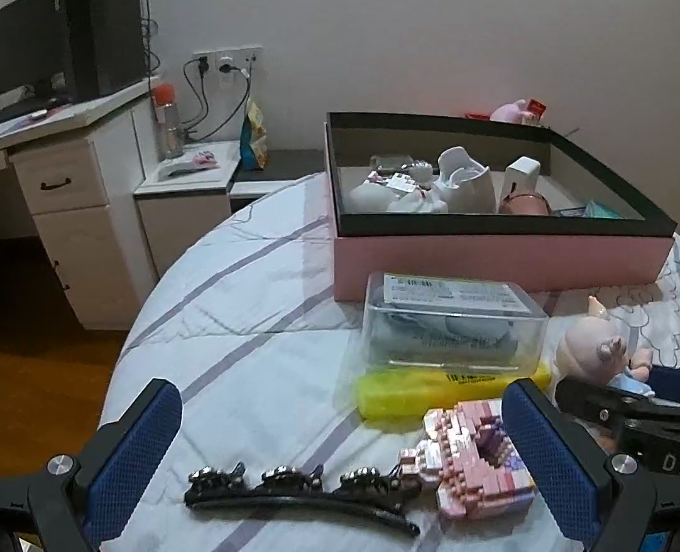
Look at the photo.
Input: How far is the round bed near 247,334 away from pixel 442,343?
Output: around 10.5 centimetres
Input: How far is the pink box near 499,252 away from the pink brick model near 480,469?
Output: around 13.9 centimetres
Input: How far is the nightstand near 185,189 away from the white desk near 34,152?
Output: around 46.5 centimetres
Input: How far is the yellow packet near 411,390 away from the black hair clip near 298,494?
Output: around 6.8 centimetres
Input: How far is pixel 156,478 away from pixel 612,100?
Output: around 188.1 centimetres
Input: How far is pixel 327,16 away from pixel 374,422?
Output: around 130.4 centimetres
Input: which one closer to camera, the round bed near 247,334 or pixel 612,100?
Output: the round bed near 247,334
Input: Camera-to-yellow packet near 411,390 range?
Output: around 16.7 centimetres
